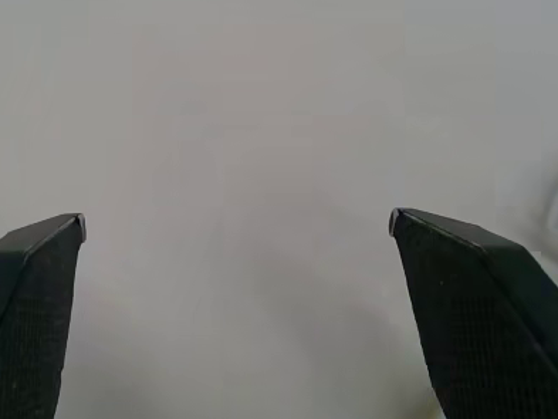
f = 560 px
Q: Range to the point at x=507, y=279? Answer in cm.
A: 7.3cm.
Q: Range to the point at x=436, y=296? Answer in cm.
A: 8.9cm.
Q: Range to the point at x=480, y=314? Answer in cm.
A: 7.5cm.
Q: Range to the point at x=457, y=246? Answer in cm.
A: 8.2cm.
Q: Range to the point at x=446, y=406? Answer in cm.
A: 8.4cm.
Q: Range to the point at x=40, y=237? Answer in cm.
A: 7.8cm.
